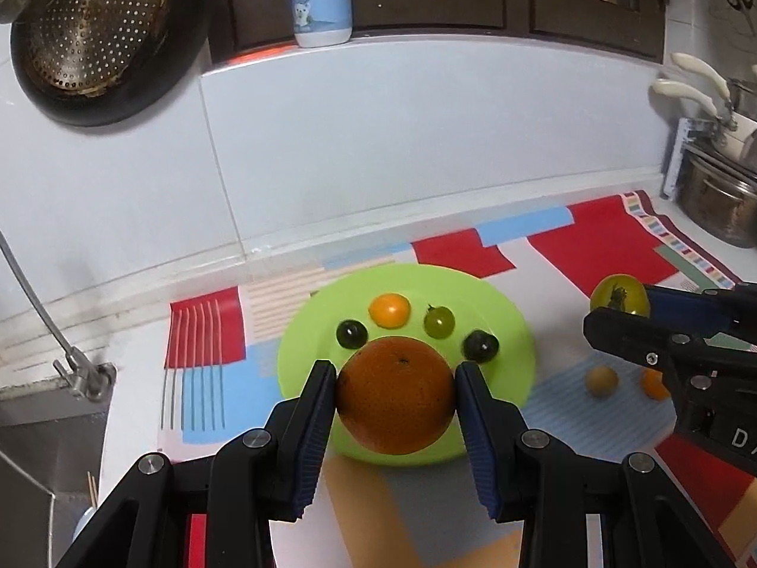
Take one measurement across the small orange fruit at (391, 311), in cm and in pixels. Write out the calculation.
True size ≈ 3.8 cm
Endpoints: (368, 311), (410, 311)
Size in the image = 410 − 368 = 42 px
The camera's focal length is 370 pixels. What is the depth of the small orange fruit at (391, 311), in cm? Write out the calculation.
Distance from the camera = focal length × true size ÷ size in the image = 370 × 3.8 ÷ 42 = 33.5 cm
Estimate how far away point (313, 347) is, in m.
0.312
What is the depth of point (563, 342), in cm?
31.5
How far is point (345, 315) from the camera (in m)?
0.345
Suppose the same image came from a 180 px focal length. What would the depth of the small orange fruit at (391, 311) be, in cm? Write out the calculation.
Distance from the camera = focal length × true size ÷ size in the image = 180 × 3.8 ÷ 42 = 16.3 cm
